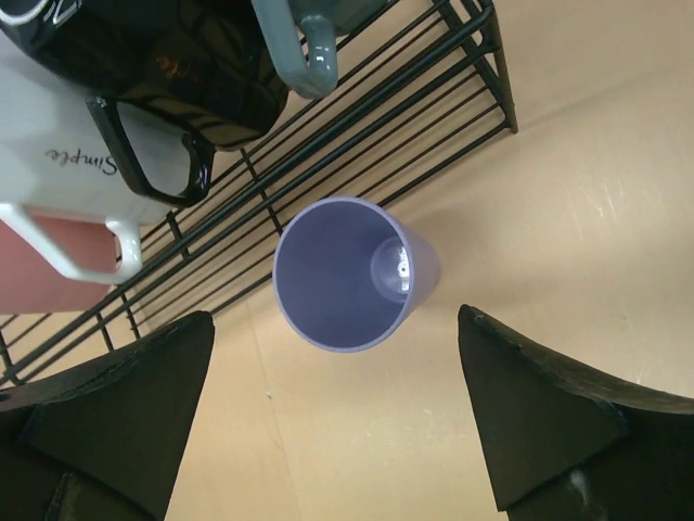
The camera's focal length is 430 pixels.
which is farther from the gripper fingertips, the rack located at [367, 156] or the white mug located at [59, 168]?

the rack

to bring the pink cup located at [33, 288] to the rack located at [367, 156], closer to camera or farther from camera?

farther

The pink cup located at [33, 288] stays where it is. Does the white mug located at [59, 168] need to move up or down in the image to get there?

down

If only the pink cup located at [33, 288] can move, must it move right to line up with the gripper?

yes

